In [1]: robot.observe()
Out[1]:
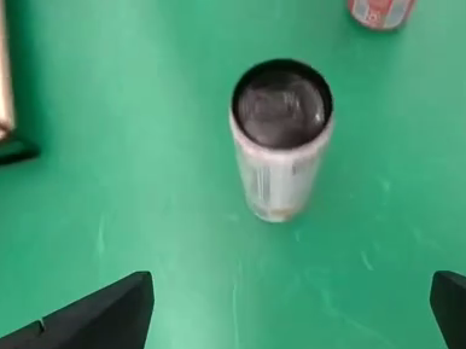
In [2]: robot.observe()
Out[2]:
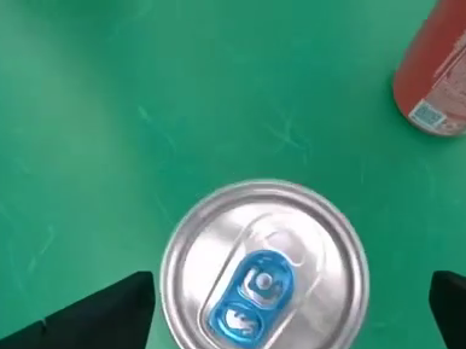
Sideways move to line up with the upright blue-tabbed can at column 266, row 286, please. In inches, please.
0.3 in left
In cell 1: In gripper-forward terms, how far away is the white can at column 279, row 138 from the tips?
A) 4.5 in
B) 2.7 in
A
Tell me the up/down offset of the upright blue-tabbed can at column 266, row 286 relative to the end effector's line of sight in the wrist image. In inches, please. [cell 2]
0.2 in up
